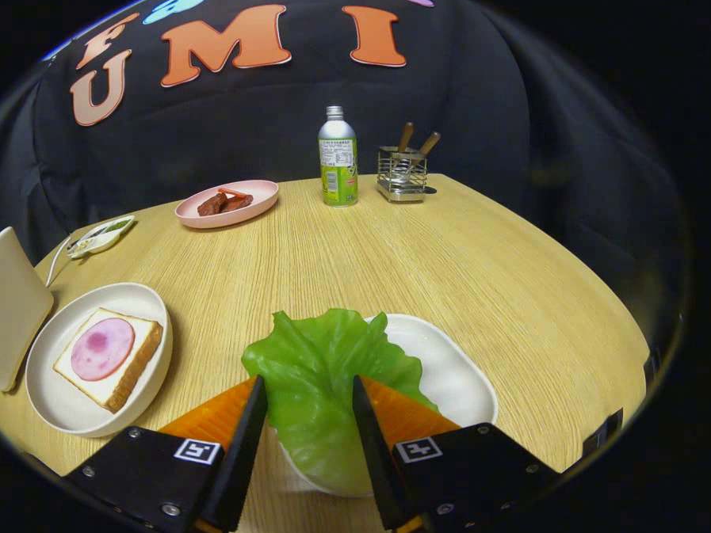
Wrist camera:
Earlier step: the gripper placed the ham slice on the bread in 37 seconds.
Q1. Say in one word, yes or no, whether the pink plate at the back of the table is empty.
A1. No

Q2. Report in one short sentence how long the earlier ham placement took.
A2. Placing the ham slice on the bread took 37 seconds.

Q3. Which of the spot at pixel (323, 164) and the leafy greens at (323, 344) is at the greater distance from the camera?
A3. spot at pixel (323, 164)

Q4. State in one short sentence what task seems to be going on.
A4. The gripper seems to be picking up a lettuce leaf to make a sandwich.

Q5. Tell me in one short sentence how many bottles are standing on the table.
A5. There is one bottle on the table.

